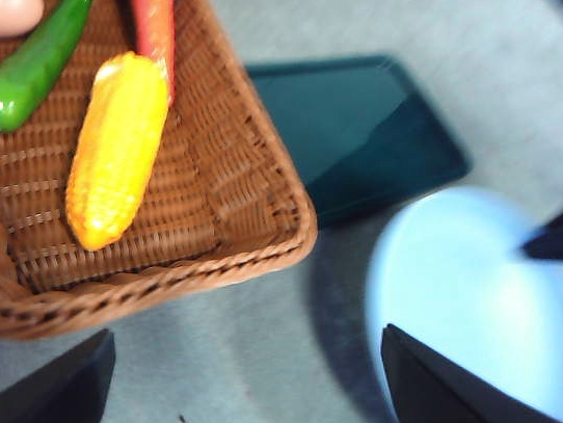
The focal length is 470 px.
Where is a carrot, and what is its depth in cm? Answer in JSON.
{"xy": [154, 22], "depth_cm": 33.8}
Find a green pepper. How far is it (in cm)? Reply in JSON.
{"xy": [28, 64], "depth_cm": 28.7}
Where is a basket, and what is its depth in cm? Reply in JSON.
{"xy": [252, 201], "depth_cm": 31.0}
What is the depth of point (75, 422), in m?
0.10
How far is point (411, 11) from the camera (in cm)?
61.3
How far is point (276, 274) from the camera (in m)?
0.34
